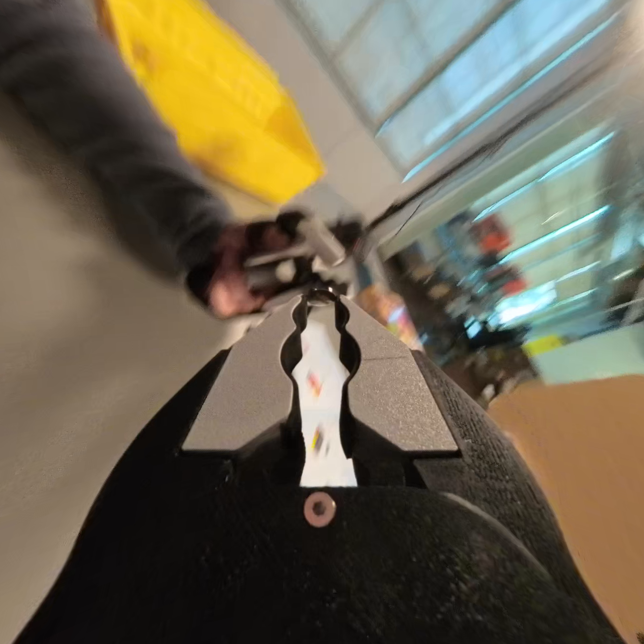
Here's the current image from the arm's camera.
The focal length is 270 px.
Prompt: The grey sleeve at [104, 139]: less than 10cm from camera?
Response: Nope.

Prompt: Work out how far the white printed sheet at [322, 400] is from the camera's viewpoint. In cm, please. Tell me briefly.
Response: That's 35.0cm.

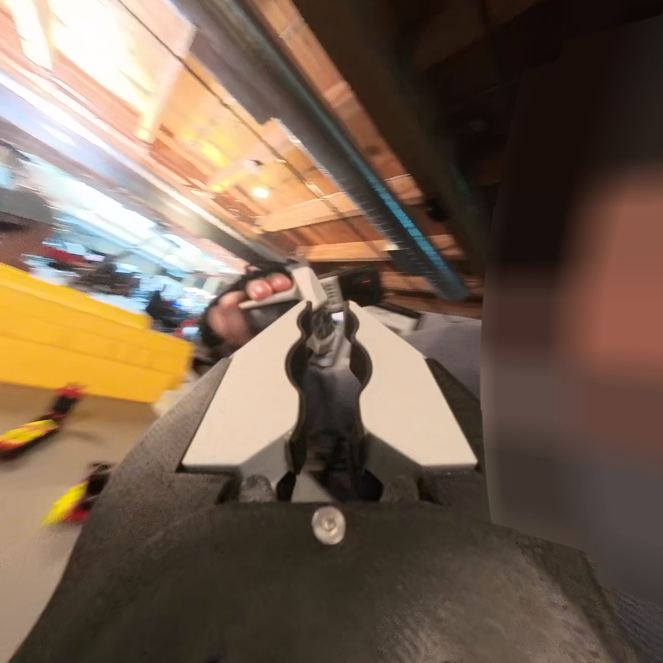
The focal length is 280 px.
Prompt: The beige table at [38, 579]: less than 6.3cm from camera?
Response: Nope.

Prompt: Work out how far the yellow box at [68, 334] is from the camera's viewpoint. In cm, please. Tell me briefly.
Response: That's 32.5cm.

